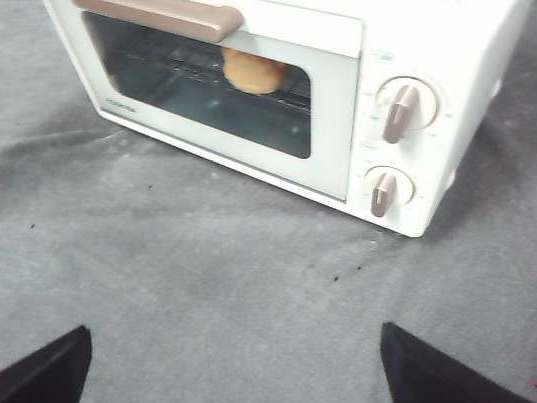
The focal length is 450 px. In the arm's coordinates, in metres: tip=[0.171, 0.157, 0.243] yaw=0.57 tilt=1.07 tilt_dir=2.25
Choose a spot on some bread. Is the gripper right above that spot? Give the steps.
Bread: at (253, 74)
Where the gripper would land: below the picture
Offset right in the picture ≈ -0.005 m
Offset up in the picture ≈ 0.265 m
Picture right, in the arm's axes = (cos(yaw), sin(yaw)) = (cos(0.57), sin(0.57)) = (0.842, 0.540)
Picture up, in the arm's axes = (-sin(yaw), cos(yaw)) = (-0.540, 0.842)
Move = offset right · picture right + offset up · picture up = -0.005 · (0.842, 0.540) + 0.265 · (-0.540, 0.842) = (-0.147, 0.220) m
New position = tip + move = (0.171, 0.157) + (-0.147, 0.220) = (0.024, 0.377) m
Length of the move = √((-0.147)² + 0.220²) = 0.265 m
Lined up (within 0.02 m)? 0.265 ≥ 0.02, so no
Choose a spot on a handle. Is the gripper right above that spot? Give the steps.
Handle: at (204, 22)
Where the gripper would land: below the picture
Offset right in the picture ≈ -0.027 m
Offset up in the picture ≈ 0.229 m
Picture right, in the arm's axes = (cos(yaw), sin(yaw)) = (cos(0.57), sin(0.57)) = (0.842, 0.540)
Picture up, in the arm's axes = (-sin(yaw), cos(yaw)) = (-0.540, 0.842)
Move = offset right · picture right + offset up · picture up = -0.027 · (0.842, 0.540) + 0.229 · (-0.540, 0.842) = (-0.146, 0.178) m
New position = tip + move = (0.171, 0.157) + (-0.146, 0.178) = (0.025, 0.335) m
Length of the move = √((-0.146)² + 0.178²) = 0.230 m
Lined up (within 0.02 m)? 0.230 ≥ 0.02, so no
